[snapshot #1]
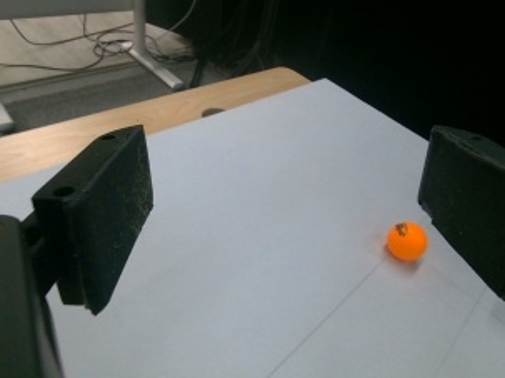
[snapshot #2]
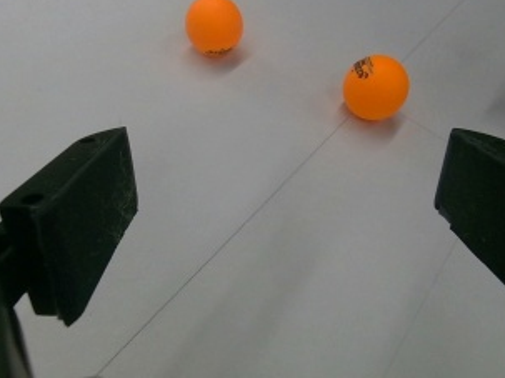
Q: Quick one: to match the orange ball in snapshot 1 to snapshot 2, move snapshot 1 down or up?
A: Up.
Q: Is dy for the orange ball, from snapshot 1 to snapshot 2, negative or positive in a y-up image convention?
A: Positive.
